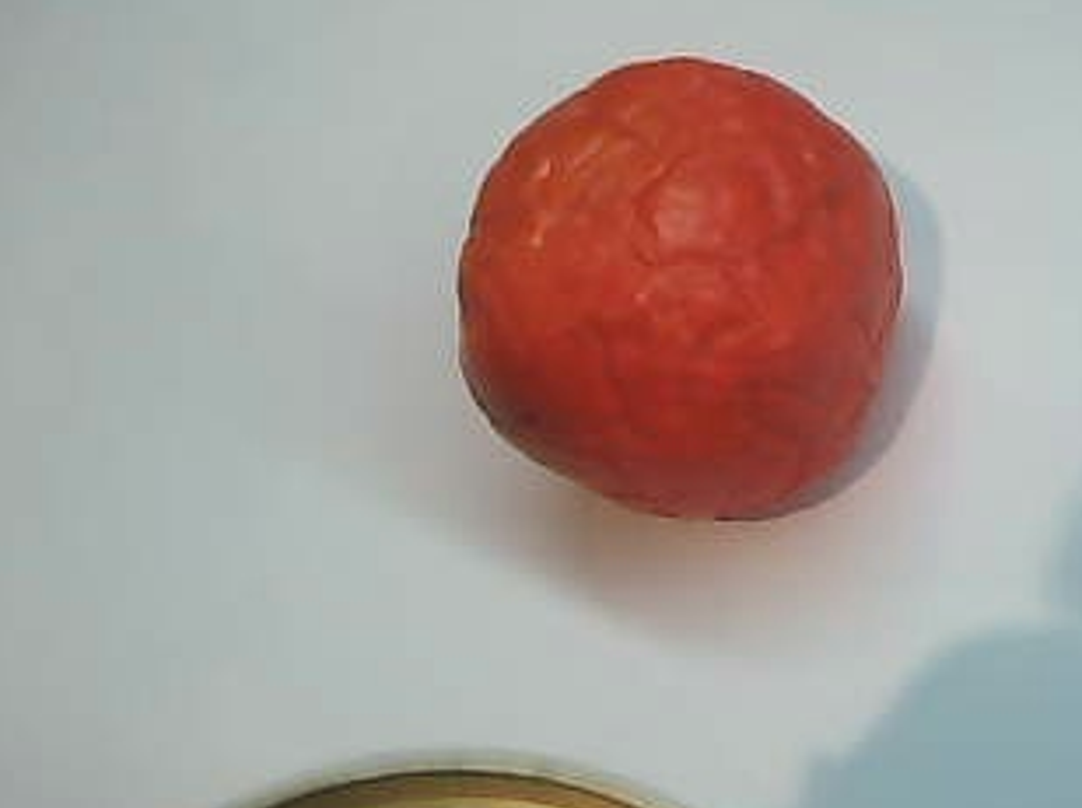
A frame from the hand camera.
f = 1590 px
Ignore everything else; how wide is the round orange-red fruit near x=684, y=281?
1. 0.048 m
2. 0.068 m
2

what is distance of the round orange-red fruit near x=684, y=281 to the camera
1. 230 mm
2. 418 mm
1

